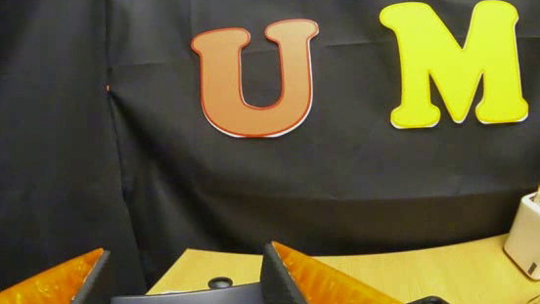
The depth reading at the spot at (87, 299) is 9.2 cm.
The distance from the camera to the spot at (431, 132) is 55.5 cm.
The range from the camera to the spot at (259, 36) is 61.1 cm.
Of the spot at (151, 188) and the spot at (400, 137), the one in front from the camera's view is the spot at (400, 137).
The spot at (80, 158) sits 67.0 cm from the camera.
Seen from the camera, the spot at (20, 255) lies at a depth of 57.5 cm.
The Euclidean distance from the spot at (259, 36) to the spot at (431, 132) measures 41.6 cm.
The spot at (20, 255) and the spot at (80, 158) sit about 35.8 cm from each other.
